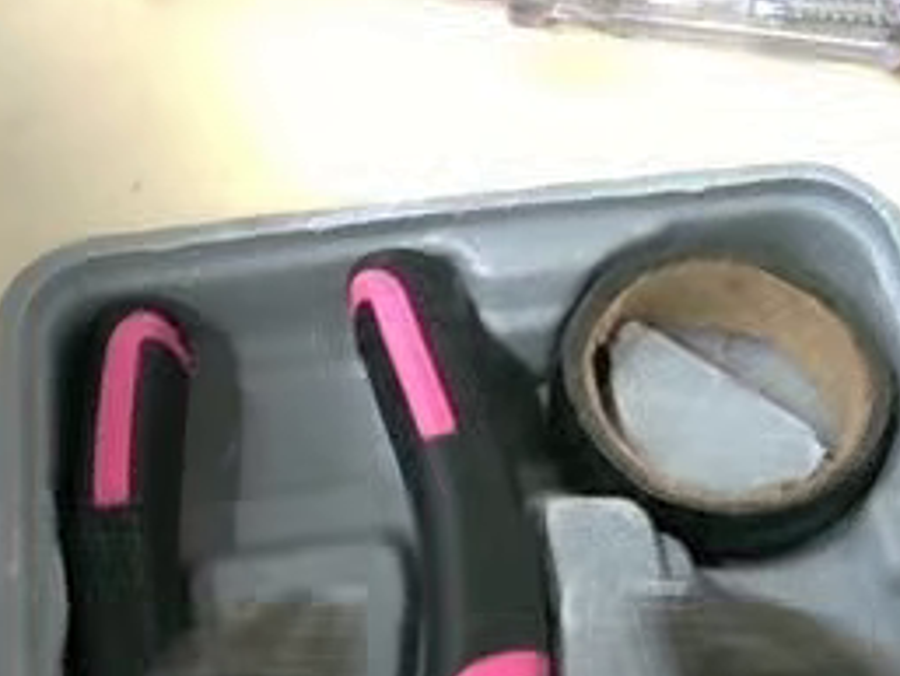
Find the true width of the black tape roll. Answer in a sentence. Answer: The breadth of the black tape roll is about 0.042 m.
In this picture, how far from the camera is the black tape roll? Answer in a sentence. Answer: Looking through the camera, the black tape roll is about 0.177 m away.
